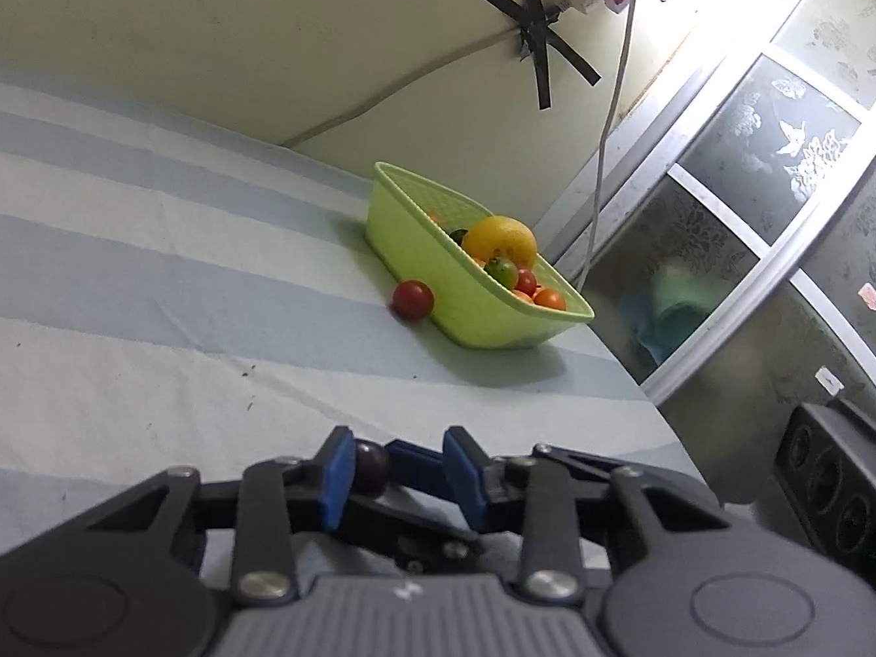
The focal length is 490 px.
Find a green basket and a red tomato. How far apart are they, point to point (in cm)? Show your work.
Green basket: pixel (477, 311), depth ≈ 30.6 cm
Red tomato: pixel (412, 299), depth ≈ 30.7 cm
Offset across the image ≈ 4.2 cm
Depth offset = 30.7 − 30.6 = 0.1 cm
Straight-line distance = √(offset across the image² + depth offset²) = √(4.2² + 0.1²) = 4.2 cm
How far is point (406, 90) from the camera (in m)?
0.49
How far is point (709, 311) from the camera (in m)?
0.60
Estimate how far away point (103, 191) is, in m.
0.22
